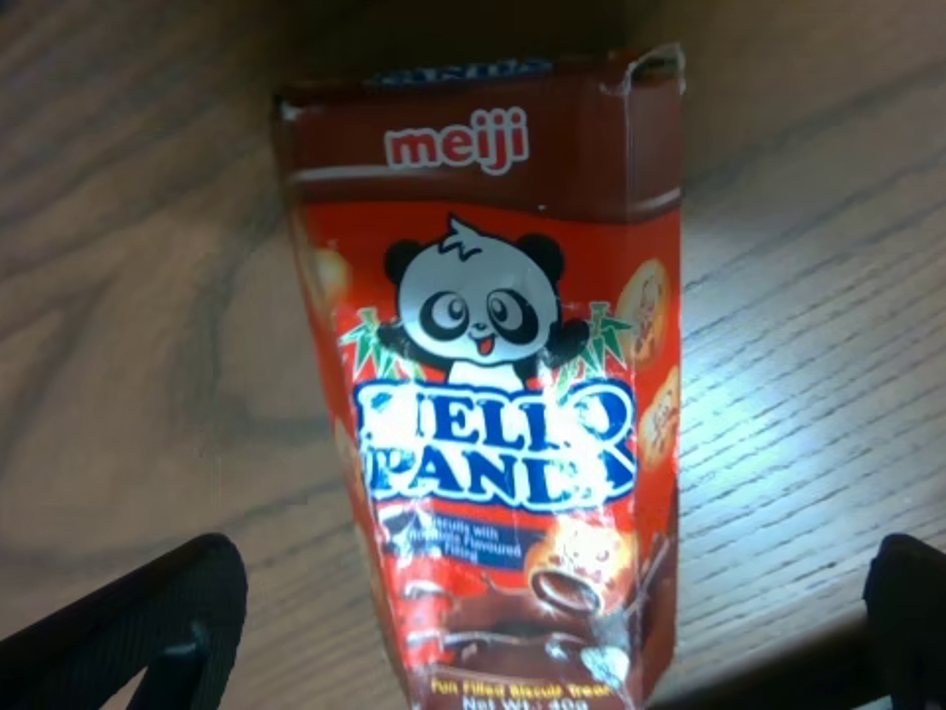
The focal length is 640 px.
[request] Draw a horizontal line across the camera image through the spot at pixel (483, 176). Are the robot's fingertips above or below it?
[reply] Below
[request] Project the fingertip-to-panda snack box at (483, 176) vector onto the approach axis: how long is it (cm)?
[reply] 3.5 cm
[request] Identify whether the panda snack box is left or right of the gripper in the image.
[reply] Left
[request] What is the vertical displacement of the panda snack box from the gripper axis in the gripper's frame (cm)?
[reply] Up 5.4 cm
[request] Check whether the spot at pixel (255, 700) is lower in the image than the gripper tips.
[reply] Yes
